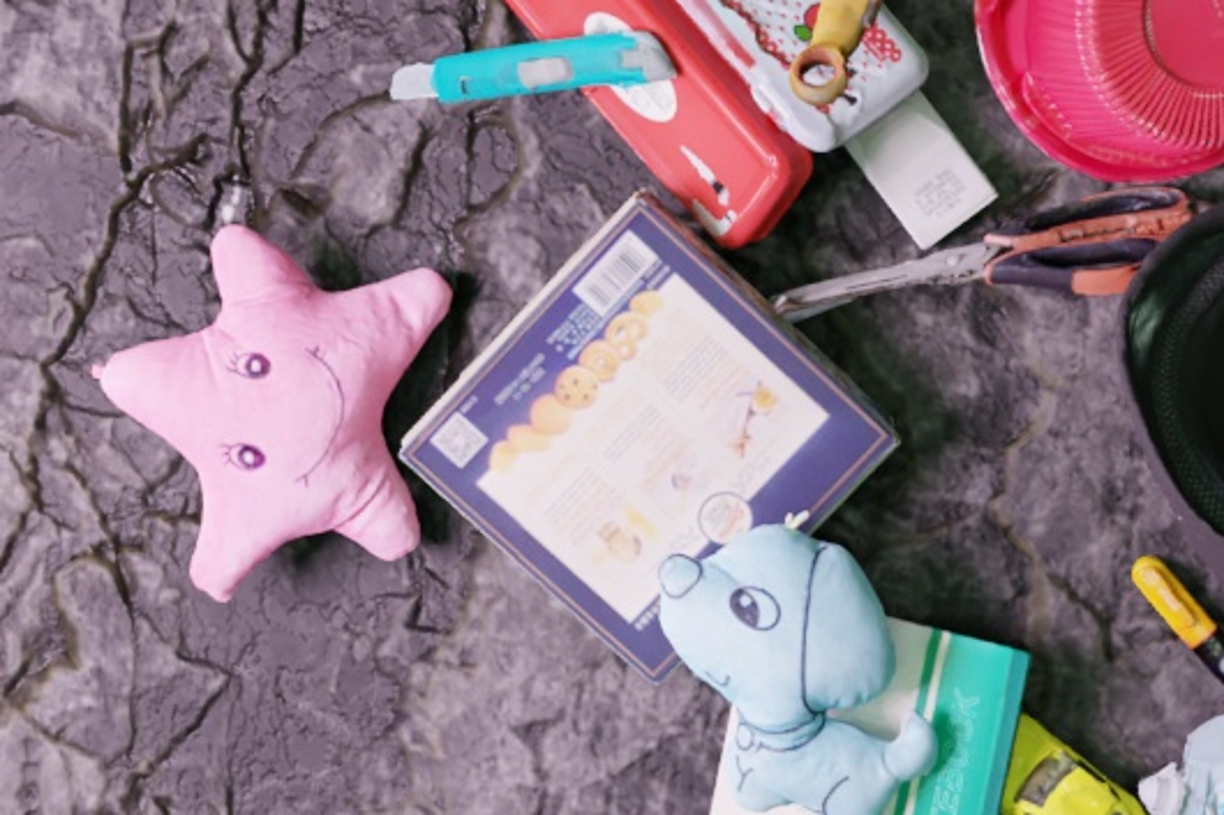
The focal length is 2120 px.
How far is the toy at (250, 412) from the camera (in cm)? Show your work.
Edges: (227, 225), (227, 602)
Actual span across the line of sight ≈ 19.5 cm
Span in the image = 602 − 225 = 377 px
Depth = focal length × actual span / span in the image = 2120 × 19.5 / 377 = 109.7 cm
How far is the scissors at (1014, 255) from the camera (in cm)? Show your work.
Edges: (788, 320), (1188, 196)
Actual span across the line of sight ≈ 20.5 cm
Span in the image = √((1188 − 788)² + (320 − 196)²) = 419 px
Depth = focal length × actual span / span in the image = 2120 × 20.5 / 419 = 103.7 cm
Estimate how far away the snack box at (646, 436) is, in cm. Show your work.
Edges: (764, 296), (513, 560)
Actual span across the line of sight ≈ 18.4 cm
Span in the image = √((764 − 513)² + (560 − 296)²) = 364 px
Depth = focal length × actual span / span in the image = 2120 × 18.4 / 364 = 107.2 cm
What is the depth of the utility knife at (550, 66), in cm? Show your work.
Edges: (391, 82), (669, 55)
Actual span across the line of sight ≈ 14.2 cm
Span in the image = √((669 − 391)² + (82 − 55)²) = 279 px
Depth = focal length × actual span / span in the image = 2120 × 14.2 / 279 = 107.9 cm
